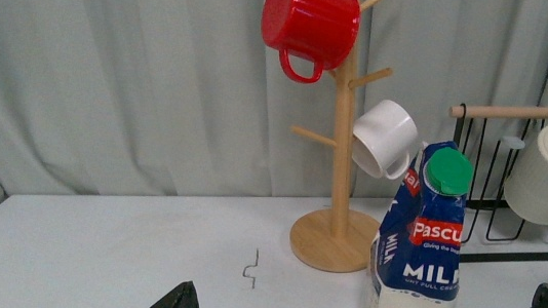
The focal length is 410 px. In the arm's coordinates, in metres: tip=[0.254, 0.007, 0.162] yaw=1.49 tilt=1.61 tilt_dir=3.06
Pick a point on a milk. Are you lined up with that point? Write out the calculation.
Milk: at (414, 255)
Spot straight below the gripper: below the picture
Offset right in the picture ≈ 0.062 m
Offset up in the picture ≈ 0.159 m
Picture right, in the arm's axes = (cos(yaw), sin(yaw)) = (cos(1.49), sin(1.49)) = (0.081, 0.997)
Picture up, in the arm's axes = (-sin(yaw), cos(yaw)) = (-0.997, 0.081)
Move = offset right × picture right + offset up × picture up = 0.062 × (0.081, 0.997) + 0.159 × (-0.997, 0.081) = (-0.154, 0.075) m
Target = tip + move = (0.254, 0.007) + (-0.154, 0.075) = (0.100, 0.082) m
Distance to move = √((-0.154)² + 0.075²) = 0.171 m
Lined up (within 0.02 m)? 0.171 ≥ 0.02, so no
